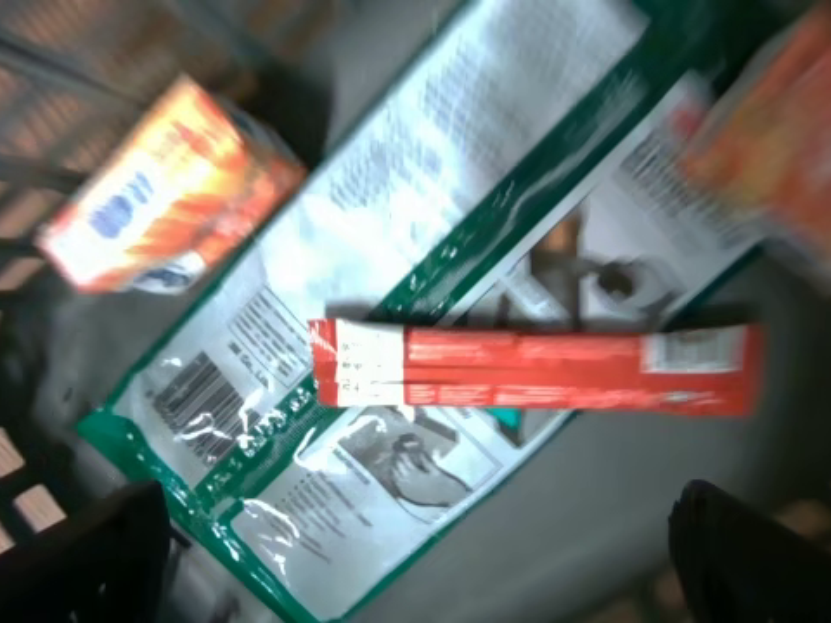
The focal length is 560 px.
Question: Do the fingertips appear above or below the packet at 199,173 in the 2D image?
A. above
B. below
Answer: B. below

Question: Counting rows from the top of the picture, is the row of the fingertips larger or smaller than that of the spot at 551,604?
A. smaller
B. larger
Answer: A. smaller

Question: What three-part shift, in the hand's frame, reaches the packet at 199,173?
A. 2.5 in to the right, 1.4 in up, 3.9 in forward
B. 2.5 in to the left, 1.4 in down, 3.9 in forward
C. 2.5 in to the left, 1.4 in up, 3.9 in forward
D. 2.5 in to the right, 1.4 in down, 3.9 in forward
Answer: C. 2.5 in to the left, 1.4 in up, 3.9 in forward

